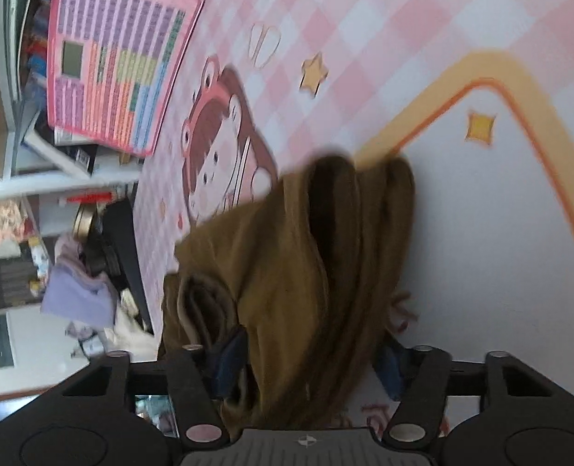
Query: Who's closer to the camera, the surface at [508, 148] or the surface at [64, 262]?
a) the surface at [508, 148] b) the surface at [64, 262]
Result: a
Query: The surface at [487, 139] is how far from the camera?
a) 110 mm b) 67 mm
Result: a
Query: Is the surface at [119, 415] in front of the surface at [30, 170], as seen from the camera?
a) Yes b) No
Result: a
